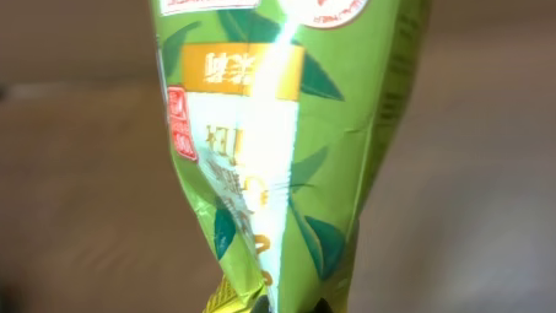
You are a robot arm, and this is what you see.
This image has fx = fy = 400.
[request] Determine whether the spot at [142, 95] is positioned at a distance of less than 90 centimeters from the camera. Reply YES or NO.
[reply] YES
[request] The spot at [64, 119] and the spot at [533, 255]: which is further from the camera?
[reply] the spot at [64, 119]
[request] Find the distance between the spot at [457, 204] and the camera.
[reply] approximately 35.1 centimeters
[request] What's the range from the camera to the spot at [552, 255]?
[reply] approximately 30.4 centimeters
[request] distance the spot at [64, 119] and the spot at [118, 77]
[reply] approximately 11.9 centimeters
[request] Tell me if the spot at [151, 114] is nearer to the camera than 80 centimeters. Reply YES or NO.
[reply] YES
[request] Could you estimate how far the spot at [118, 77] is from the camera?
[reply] approximately 63.9 centimeters
